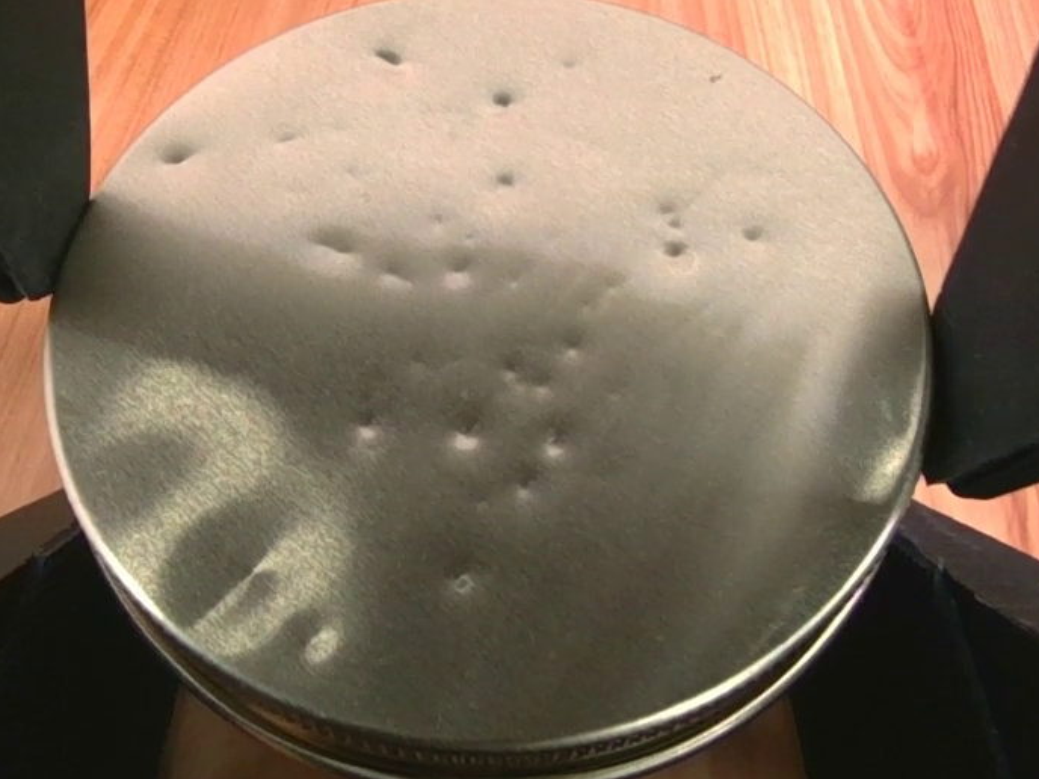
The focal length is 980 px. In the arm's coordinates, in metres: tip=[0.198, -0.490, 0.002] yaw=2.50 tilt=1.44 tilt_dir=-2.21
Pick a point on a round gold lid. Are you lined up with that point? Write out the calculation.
Round gold lid: at (487, 198)
Where the gripper would land if lowered straight down: (487, 422)
Gap right in the image ≈ 0.003 m
Gap up in the image ≈ -0.007 m, after correcting for the viewing angle (in raw pixels, the point is above the landing spot)
Image right, in the arm's axes = (cos(yaw), sin(yaw)) = (cos(2.50), sin(2.50)) = (-0.801, 0.598)
Image up, in the arm's axes = (-sin(yaw), cos(yaw)) = (-0.598, -0.801)
Move = gap right × image right + gap up × image up = 0.003 × (-0.801, 0.598) + (-0.007) × (-0.598, -0.801) = (0.002, 0.007) m
New position = tip + move = (0.198, -0.490) + (0.002, 0.007) = (0.200, -0.483) m
Length of the move = √(0.002² + 0.007²) = 0.007 m
Lined up (within 0.02 m)? 0.007 < 0.02, so yes
